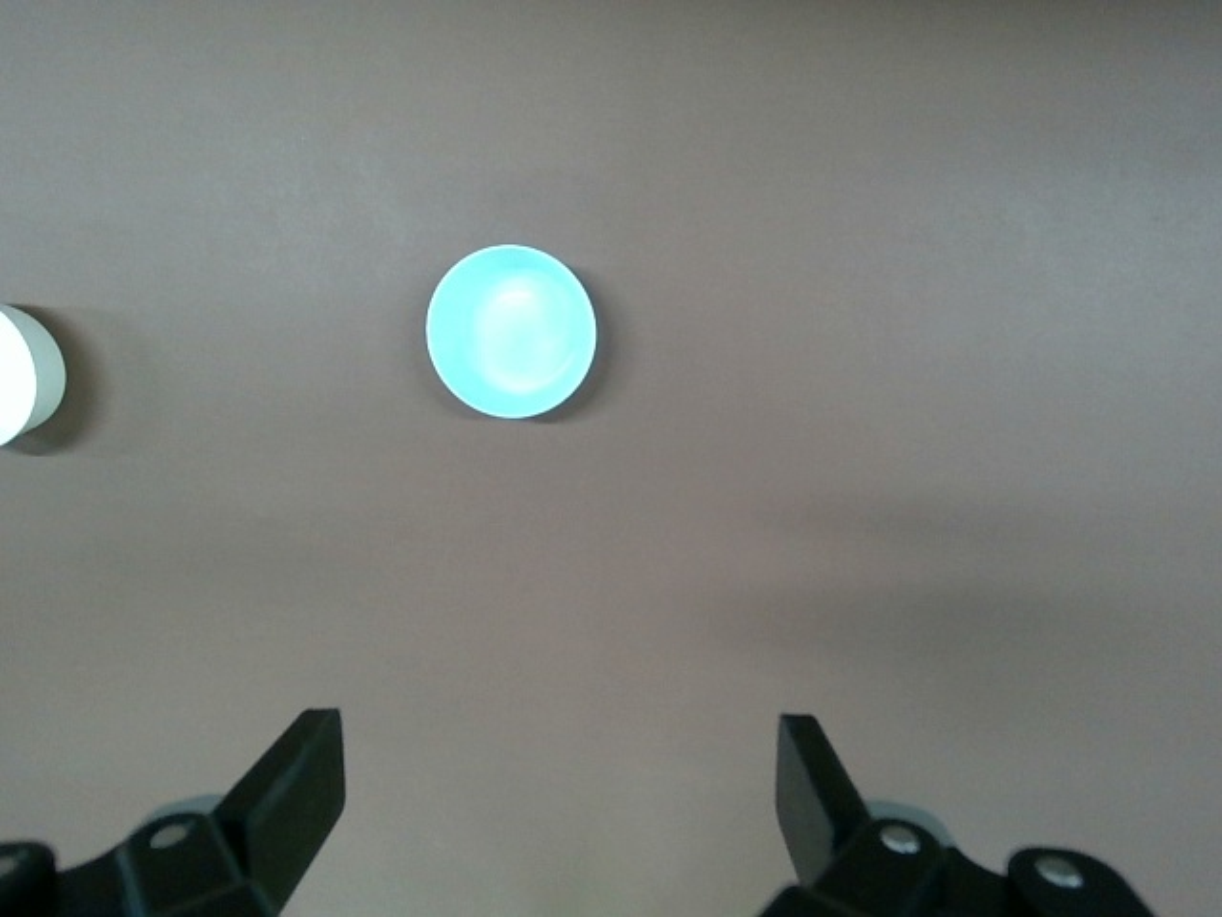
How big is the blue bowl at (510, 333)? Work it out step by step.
Physical size ≈ 12.2 cm
Opposite edges: (510, 245), (510, 417)
Apparent size = 417 − 245 = 172 px
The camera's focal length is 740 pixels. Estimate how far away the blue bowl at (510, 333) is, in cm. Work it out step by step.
Distance = focal length × physical size ÷ apparent size = 740 × 12.2 ÷ 172 = 52.5 cm
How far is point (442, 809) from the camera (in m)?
0.634
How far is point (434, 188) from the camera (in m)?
0.545
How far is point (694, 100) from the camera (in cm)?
52.7
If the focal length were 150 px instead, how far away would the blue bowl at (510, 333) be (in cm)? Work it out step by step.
Distance = focal length × physical size ÷ apparent size = 150 × 12.2 ÷ 172 = 10.6 cm
